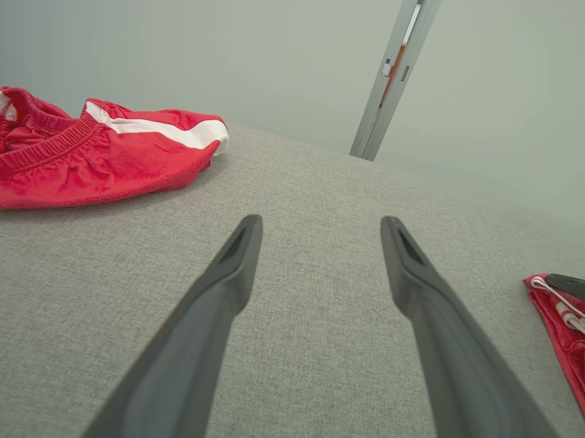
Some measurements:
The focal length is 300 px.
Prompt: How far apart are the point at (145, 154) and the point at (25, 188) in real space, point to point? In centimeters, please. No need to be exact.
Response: 9

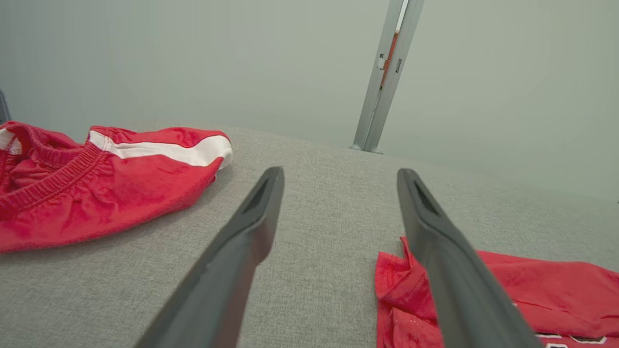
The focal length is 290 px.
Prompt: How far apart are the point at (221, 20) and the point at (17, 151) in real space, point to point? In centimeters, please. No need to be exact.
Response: 53

